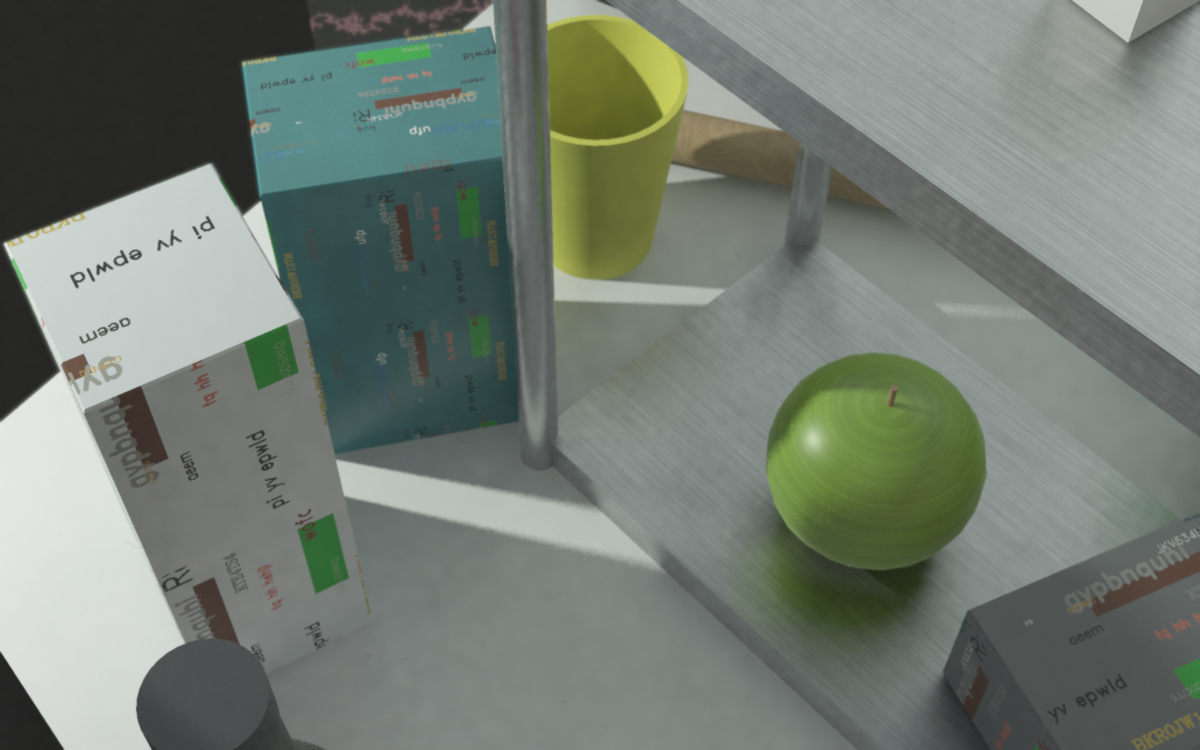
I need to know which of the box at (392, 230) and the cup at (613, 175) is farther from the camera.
the cup
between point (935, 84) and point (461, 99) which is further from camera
point (461, 99)
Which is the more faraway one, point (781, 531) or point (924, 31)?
point (781, 531)
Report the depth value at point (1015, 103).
~405mm
